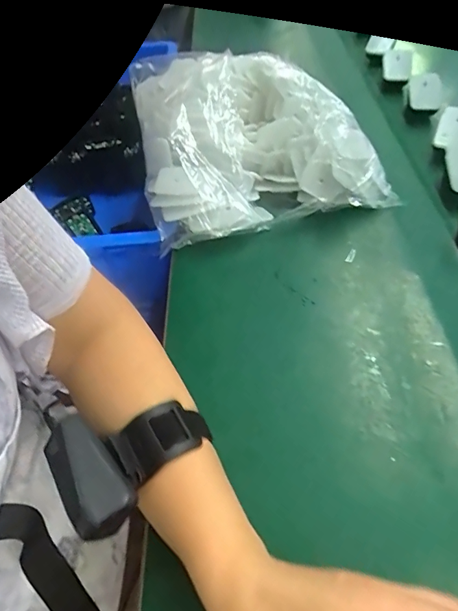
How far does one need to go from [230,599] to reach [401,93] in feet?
2.151

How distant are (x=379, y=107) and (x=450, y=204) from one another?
8.89 inches

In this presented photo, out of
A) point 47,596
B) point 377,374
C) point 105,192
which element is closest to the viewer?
point 47,596

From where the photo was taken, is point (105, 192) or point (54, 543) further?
point (105, 192)

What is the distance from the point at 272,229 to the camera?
1.591ft

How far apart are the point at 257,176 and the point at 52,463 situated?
0.362 meters

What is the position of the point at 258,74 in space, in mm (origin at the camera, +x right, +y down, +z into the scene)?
(35, -271, 507)

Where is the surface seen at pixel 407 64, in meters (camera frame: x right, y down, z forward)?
(0.259, -0.350, 0.628)

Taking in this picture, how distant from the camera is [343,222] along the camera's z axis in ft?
1.520

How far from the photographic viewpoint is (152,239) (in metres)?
0.465

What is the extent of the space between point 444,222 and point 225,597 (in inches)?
16.55

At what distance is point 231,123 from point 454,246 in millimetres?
267

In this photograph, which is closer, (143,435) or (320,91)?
(143,435)

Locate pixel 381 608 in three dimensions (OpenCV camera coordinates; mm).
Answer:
(71, 142, 202)

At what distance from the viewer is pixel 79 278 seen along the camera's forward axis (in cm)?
28.5

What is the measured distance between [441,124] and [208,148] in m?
0.300

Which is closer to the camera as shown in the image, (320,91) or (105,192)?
(320,91)

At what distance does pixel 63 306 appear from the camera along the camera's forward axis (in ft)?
0.918

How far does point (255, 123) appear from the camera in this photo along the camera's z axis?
52.2cm

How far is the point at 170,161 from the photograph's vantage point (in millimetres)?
478

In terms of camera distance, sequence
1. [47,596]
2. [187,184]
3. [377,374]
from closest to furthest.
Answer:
[47,596]
[377,374]
[187,184]

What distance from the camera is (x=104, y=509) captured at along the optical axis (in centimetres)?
23.1

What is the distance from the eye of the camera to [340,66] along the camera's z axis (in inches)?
29.77
